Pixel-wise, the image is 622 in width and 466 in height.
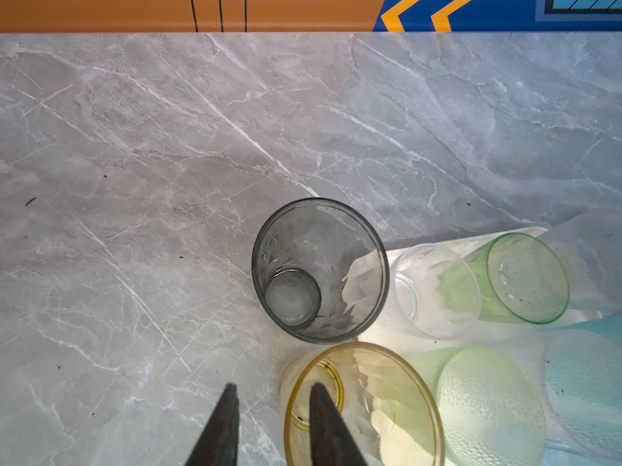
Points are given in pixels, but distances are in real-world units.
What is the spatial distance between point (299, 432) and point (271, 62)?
1.338ft

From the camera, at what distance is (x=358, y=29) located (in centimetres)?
47.8

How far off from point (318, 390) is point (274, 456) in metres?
0.22

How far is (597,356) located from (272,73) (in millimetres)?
417

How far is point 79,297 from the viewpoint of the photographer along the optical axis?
262 millimetres

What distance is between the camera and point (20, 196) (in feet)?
0.92

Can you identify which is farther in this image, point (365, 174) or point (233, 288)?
point (365, 174)

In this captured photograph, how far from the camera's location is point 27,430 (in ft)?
0.73

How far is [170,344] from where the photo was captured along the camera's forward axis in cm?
26.7

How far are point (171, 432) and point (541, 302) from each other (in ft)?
1.10

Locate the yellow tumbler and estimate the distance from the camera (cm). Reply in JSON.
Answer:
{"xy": [388, 431], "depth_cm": 16.3}

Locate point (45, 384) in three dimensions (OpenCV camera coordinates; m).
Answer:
(-0.239, 0.128, 0.235)

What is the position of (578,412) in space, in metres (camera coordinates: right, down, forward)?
(0.179, 0.114, 0.222)

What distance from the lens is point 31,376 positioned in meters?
0.23

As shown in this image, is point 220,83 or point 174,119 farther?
point 220,83

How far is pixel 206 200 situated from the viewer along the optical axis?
32.0cm

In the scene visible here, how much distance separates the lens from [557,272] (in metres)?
0.28
